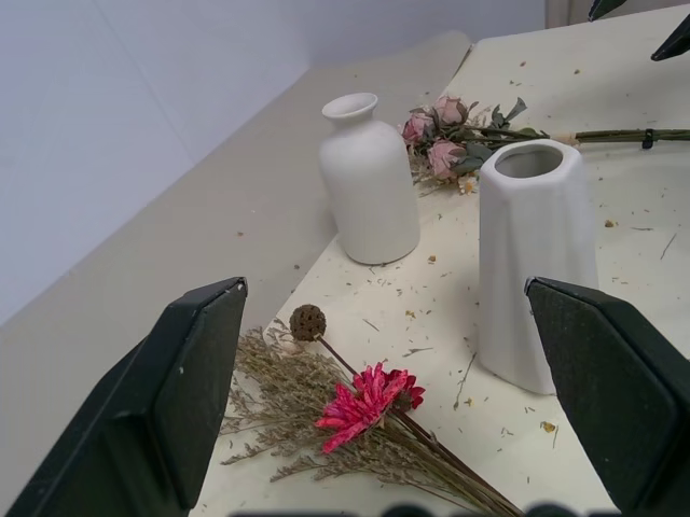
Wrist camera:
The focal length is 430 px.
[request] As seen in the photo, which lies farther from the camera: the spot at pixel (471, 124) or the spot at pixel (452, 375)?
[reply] Probably the spot at pixel (471, 124).
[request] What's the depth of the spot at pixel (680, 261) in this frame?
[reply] The spot at pixel (680, 261) sits about 299 mm away.
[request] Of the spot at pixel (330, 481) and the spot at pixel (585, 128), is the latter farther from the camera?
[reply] yes
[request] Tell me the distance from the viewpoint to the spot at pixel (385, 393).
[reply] 255 mm, roughly.
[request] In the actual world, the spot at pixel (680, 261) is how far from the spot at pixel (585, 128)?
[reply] Approximately 214 mm.
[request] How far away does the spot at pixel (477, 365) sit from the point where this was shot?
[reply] Maybe 293 mm.
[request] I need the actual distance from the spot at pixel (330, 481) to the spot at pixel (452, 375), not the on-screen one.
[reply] My estimate is 107 mm.
